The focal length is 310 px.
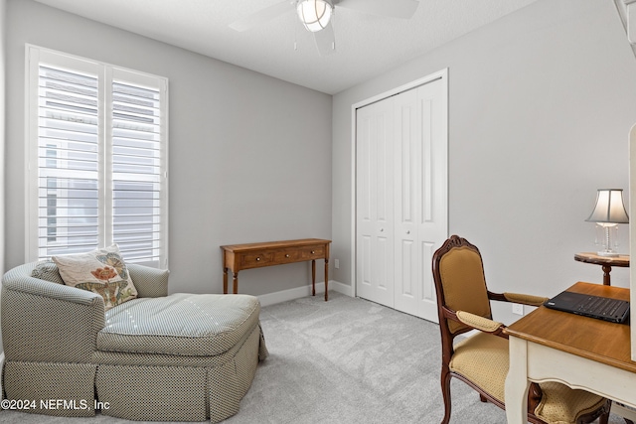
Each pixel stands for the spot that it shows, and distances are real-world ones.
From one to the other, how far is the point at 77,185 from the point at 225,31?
179cm

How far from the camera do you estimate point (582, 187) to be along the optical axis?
2170 mm

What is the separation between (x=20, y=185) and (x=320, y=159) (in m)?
2.97

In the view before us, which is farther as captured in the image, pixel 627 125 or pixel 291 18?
pixel 291 18

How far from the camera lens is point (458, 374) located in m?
1.45

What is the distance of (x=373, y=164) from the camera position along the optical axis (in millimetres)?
3764

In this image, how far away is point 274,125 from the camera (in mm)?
3725

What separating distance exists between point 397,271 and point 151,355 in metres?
2.56

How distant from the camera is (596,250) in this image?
211 centimetres

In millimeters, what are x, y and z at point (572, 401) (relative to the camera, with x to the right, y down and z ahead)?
(924, 688, 1128)

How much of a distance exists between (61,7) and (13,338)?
2.42 metres

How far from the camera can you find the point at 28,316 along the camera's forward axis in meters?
1.68

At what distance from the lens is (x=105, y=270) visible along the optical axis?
84.2 inches

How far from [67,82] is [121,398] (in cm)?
235

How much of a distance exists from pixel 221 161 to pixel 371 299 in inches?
93.8

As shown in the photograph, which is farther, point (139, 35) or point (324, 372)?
point (139, 35)

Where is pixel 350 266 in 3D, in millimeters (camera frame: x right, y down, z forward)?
(423, 716, 4074)

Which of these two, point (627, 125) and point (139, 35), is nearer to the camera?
point (627, 125)

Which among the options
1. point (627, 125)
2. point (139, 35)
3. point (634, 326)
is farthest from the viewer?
point (139, 35)

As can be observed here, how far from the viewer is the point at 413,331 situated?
2902 mm

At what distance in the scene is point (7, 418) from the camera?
5.44ft

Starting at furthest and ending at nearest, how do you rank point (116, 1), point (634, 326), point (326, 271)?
point (326, 271) > point (116, 1) > point (634, 326)

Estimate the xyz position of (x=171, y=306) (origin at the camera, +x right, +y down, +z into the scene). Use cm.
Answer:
(-96, 62, 205)
